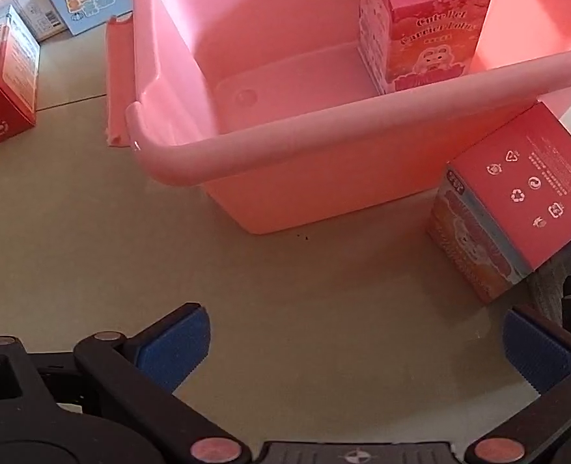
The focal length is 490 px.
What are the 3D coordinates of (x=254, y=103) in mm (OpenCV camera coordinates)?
(-26, -101, 376)

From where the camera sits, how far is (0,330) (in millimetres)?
348

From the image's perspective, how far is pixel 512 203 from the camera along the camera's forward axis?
0.706 feet

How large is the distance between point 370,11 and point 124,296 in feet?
0.883

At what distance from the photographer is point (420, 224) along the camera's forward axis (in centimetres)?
33.1

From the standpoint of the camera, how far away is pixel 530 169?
21.8 cm

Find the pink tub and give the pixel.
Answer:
(342, 151)

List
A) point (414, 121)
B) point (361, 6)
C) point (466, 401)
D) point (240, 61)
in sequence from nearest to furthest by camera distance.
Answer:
point (414, 121) → point (466, 401) → point (361, 6) → point (240, 61)

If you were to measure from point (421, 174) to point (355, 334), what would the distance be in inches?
4.45

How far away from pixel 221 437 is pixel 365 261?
268 mm

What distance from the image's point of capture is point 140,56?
22.5cm

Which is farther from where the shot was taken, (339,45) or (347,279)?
(339,45)

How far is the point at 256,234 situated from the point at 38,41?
13.38 inches

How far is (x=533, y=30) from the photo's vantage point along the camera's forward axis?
28.1 cm

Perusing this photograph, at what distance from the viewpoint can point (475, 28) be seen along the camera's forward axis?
28.8 cm

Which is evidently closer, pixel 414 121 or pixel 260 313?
pixel 414 121

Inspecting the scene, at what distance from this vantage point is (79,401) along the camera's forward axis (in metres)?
0.094

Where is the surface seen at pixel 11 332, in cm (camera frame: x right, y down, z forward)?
(-22.7, 8.5, 34.6)
